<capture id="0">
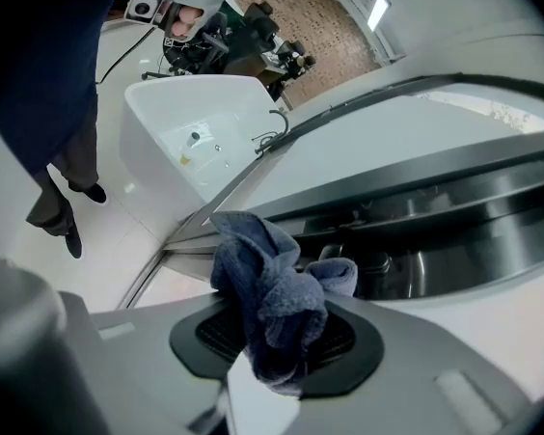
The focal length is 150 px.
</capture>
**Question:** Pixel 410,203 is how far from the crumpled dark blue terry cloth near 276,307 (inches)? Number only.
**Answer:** 7.4

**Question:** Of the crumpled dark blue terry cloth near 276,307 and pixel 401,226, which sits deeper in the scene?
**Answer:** pixel 401,226

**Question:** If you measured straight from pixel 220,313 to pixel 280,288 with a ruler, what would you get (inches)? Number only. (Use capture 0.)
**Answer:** 1.4

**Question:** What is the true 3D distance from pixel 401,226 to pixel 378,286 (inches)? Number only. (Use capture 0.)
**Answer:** 3.0

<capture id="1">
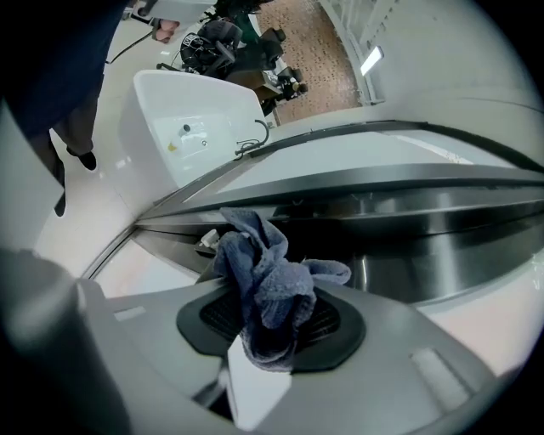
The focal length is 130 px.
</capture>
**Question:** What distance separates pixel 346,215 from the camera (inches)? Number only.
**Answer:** 5.1

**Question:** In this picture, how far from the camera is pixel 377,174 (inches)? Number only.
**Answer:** 5.7

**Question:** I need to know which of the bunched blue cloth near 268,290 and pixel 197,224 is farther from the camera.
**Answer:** pixel 197,224

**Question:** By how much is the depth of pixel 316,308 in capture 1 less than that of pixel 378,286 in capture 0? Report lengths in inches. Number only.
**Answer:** 2.4

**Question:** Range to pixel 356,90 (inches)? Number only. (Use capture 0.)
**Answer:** 60.9

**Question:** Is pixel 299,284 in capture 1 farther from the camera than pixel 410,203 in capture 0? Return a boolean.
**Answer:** False

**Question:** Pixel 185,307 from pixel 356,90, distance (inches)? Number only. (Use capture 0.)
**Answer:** 108.4

